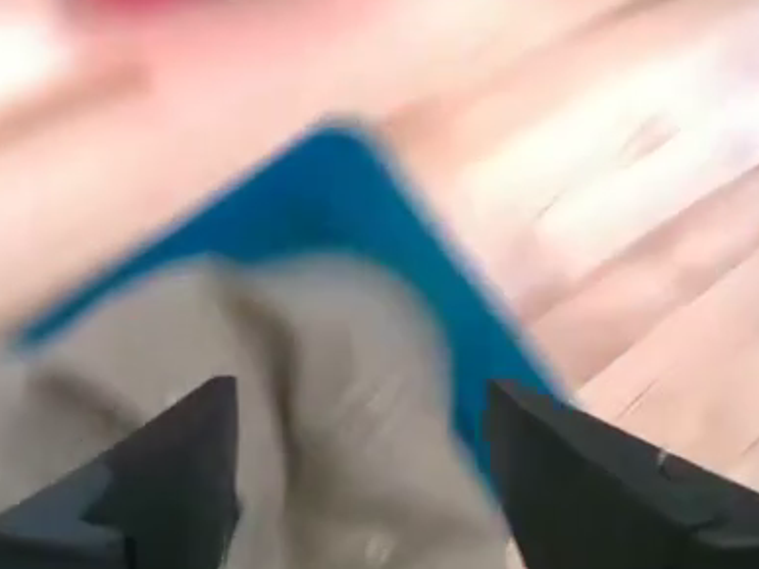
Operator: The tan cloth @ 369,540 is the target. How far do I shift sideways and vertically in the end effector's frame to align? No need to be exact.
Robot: 1cm to the right / 8cm down
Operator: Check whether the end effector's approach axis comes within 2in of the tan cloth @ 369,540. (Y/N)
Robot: N
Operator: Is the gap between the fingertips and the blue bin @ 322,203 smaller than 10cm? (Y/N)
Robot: N
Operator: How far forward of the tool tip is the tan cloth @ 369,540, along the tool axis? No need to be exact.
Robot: 6cm
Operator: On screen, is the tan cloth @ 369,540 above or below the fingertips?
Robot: below
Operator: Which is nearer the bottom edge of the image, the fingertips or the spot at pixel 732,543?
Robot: the spot at pixel 732,543
